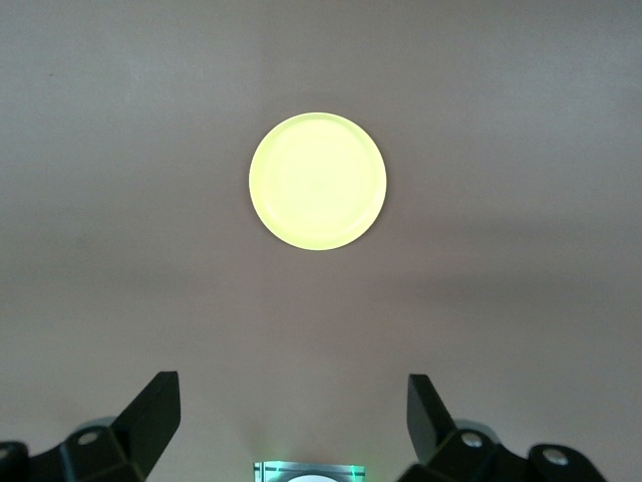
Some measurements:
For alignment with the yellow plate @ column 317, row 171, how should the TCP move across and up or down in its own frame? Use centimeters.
right by 0.6 cm / up by 11.4 cm

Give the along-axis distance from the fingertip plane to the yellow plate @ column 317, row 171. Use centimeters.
about 38.4 cm

